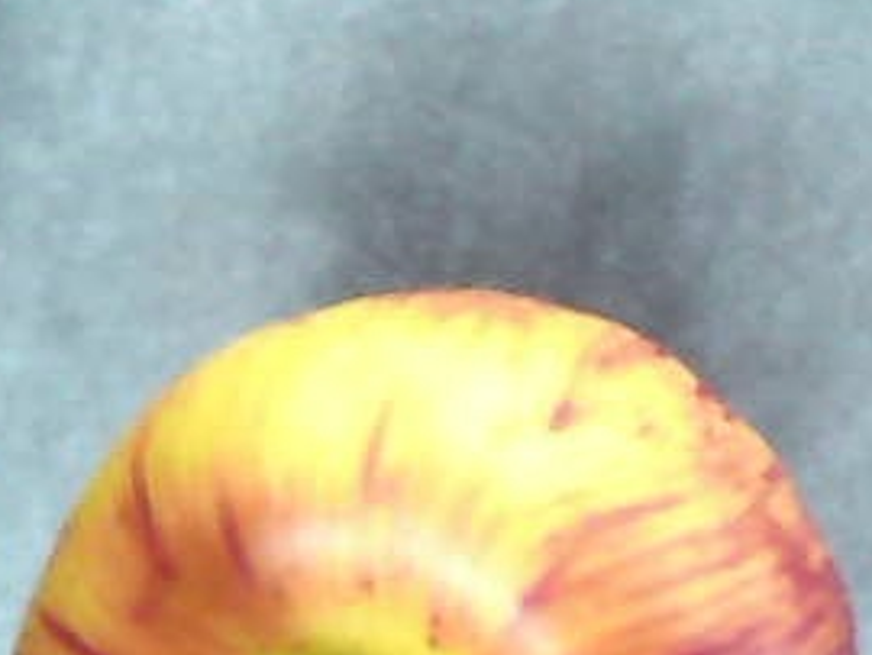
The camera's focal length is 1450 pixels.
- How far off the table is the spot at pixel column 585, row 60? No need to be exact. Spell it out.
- zero centimetres
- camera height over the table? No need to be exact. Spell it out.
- seventeen centimetres
